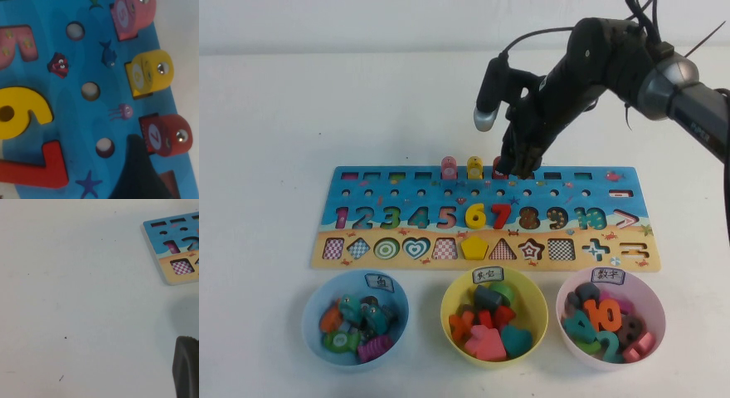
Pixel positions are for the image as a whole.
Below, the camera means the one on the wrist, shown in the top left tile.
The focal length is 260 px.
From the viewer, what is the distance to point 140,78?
154mm

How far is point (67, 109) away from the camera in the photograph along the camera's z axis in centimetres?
16.2

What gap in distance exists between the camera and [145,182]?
74 mm

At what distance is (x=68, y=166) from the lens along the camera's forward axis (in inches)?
6.30

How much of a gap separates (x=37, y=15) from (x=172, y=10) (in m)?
0.10

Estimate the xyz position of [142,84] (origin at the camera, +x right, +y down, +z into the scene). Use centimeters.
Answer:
(2.6, -0.9, 15.3)

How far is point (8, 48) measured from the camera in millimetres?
160

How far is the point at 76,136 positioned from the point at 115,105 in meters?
0.03

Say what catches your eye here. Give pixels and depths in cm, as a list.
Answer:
- long blue wooden board [76,61]: 16.6 cm
- yellow peg [150,75]: 14.3 cm
- small red arch-topped peg [167,135]: 14.6 cm

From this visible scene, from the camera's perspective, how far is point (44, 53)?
0.16 meters

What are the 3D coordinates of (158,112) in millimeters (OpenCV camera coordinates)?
(39, 9, 174)

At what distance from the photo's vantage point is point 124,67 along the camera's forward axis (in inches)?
6.73

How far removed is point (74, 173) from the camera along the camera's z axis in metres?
0.16

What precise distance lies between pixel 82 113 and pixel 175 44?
86 mm

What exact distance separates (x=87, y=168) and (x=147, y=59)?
76 millimetres
